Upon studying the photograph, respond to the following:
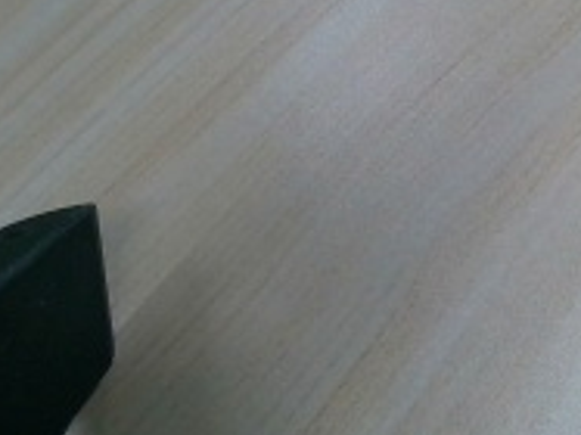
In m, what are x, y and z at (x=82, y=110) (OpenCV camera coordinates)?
(-0.035, -0.019, 0.121)

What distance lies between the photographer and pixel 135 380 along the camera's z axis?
10.1cm

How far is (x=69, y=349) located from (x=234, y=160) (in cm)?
4.4

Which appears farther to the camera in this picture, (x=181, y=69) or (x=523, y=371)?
(x=181, y=69)

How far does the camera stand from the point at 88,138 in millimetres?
118

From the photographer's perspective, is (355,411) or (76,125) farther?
(76,125)

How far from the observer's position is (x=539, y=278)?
9.9cm

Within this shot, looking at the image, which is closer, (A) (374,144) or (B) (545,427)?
(B) (545,427)

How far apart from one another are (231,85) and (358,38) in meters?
0.02

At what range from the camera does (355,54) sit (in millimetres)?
119

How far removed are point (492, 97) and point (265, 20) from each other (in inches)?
1.73

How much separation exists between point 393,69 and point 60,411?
0.244 ft

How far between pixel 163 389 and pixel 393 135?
0.05m

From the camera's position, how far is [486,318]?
0.10 metres

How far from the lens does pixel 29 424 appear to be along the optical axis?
0.07 metres

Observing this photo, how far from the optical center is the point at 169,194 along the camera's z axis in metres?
0.11

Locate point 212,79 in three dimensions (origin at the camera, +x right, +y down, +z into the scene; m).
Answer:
(-0.013, -0.024, 0.120)

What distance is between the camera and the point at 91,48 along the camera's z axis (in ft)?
0.41

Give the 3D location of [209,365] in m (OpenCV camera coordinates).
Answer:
(-0.011, 0.021, 0.100)

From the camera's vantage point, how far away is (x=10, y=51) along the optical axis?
12.7 centimetres
